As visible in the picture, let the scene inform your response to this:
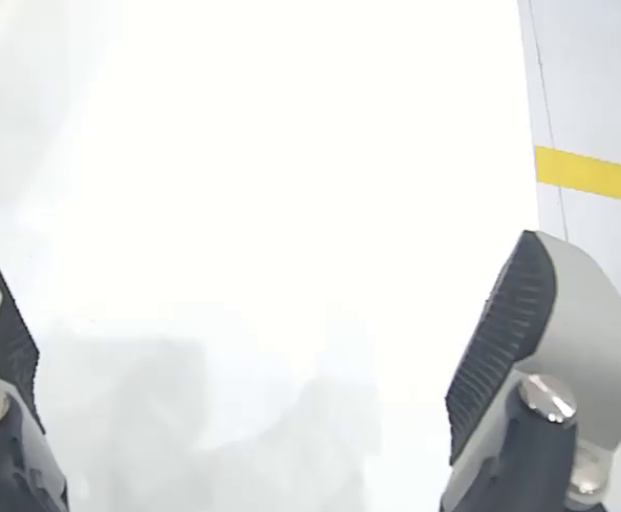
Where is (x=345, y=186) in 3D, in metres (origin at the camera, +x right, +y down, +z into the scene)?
(0.015, -0.030, 0.241)

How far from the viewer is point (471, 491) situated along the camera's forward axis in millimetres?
73

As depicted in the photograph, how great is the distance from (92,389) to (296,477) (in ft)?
0.268

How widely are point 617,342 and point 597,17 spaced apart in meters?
1.646

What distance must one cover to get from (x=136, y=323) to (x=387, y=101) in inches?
6.48

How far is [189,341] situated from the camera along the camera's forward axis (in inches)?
7.99

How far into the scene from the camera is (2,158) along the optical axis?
214mm

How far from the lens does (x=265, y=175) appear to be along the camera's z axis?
0.235 metres

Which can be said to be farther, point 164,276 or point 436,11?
point 436,11

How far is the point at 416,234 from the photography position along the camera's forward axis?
23.7 cm

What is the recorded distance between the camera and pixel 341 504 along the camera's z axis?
0.630 ft

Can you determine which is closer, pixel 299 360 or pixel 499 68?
pixel 299 360

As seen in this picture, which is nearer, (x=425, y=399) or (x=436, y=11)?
(x=425, y=399)

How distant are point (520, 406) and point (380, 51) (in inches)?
9.31

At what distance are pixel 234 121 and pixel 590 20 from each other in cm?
150.9

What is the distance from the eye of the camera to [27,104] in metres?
0.226

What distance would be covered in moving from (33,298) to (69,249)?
0.024m

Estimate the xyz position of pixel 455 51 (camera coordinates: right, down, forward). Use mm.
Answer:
(82, -113, 286)

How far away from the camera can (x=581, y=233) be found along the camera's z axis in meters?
1.032

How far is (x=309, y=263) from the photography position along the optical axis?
0.733ft

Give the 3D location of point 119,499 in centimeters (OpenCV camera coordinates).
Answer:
(-6.7, 8.6, 17.9)
